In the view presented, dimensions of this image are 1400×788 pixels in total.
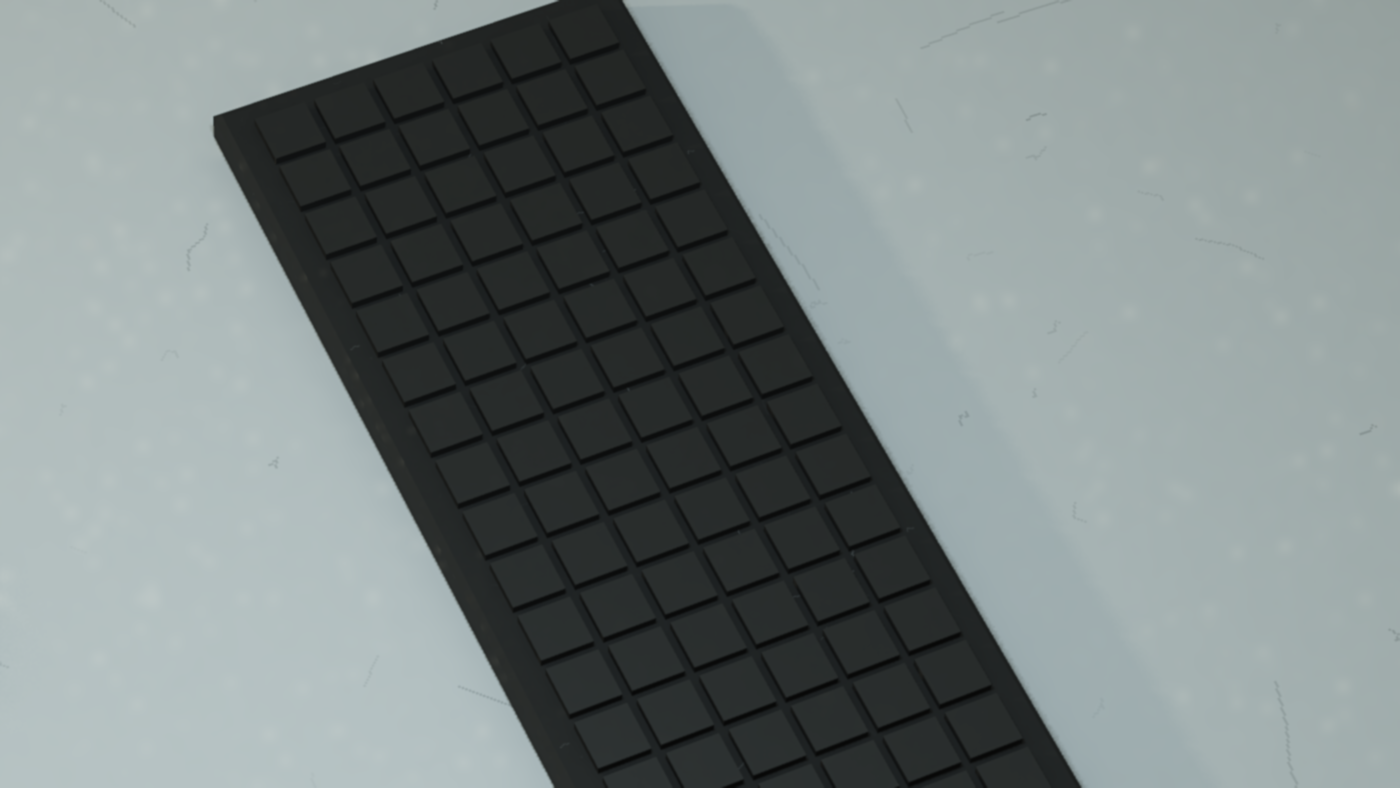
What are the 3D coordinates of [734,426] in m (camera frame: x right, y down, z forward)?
(0.010, 0.009, 1.609)

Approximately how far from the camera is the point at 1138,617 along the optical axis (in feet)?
5.242

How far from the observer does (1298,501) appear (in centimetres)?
162.3

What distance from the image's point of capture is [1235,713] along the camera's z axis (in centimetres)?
158.1

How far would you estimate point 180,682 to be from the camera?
1.572 meters

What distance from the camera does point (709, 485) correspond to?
159.7 centimetres

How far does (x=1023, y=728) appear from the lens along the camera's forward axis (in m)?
1.558

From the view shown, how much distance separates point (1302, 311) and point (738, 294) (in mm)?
168

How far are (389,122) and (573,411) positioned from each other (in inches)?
4.67

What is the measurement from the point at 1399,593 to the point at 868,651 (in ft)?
0.518

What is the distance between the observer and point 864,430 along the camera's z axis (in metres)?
1.614

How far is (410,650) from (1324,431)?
0.902 ft

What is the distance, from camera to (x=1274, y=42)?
172.0cm

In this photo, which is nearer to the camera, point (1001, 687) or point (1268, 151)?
point (1001, 687)

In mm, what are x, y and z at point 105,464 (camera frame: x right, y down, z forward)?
(-170, 20, 1613)

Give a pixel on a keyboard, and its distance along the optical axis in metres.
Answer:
[623,424], 1.611 metres
